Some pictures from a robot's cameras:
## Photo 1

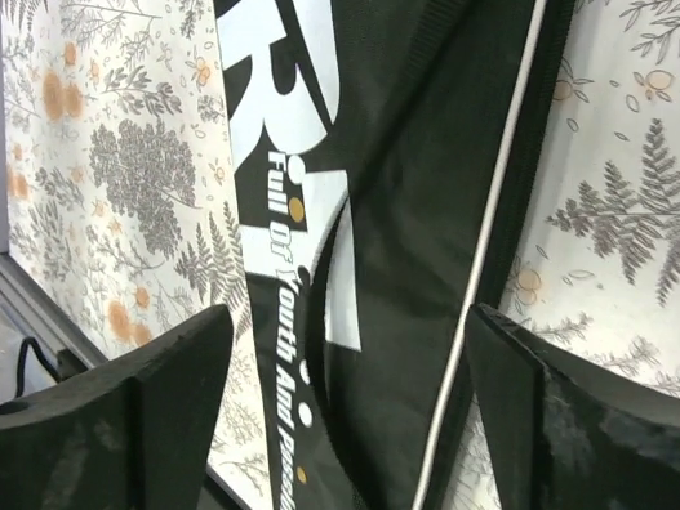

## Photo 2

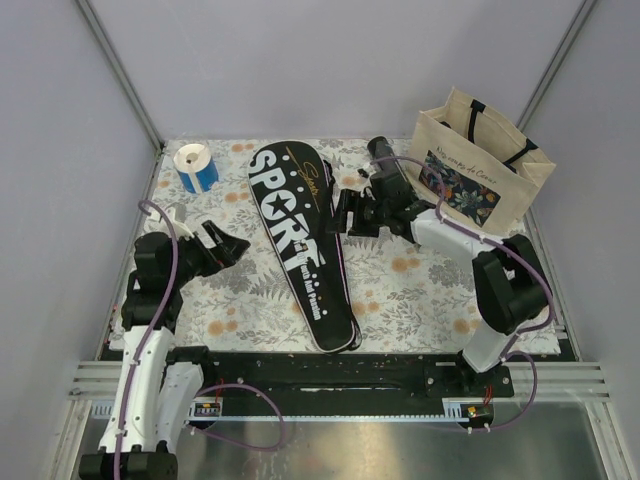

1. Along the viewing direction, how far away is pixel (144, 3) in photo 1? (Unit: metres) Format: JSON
{"answer_m": 0.356}
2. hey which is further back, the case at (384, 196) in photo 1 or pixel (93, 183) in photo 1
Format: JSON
{"answer": "pixel (93, 183) in photo 1"}
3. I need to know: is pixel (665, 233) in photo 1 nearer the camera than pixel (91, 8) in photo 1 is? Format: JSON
{"answer": true}
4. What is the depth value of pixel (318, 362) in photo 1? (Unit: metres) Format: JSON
{"answer_m": 0.260}
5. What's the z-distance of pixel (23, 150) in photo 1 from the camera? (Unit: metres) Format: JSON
{"answer_m": 0.542}
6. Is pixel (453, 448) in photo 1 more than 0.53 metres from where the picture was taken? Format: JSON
{"answer": false}
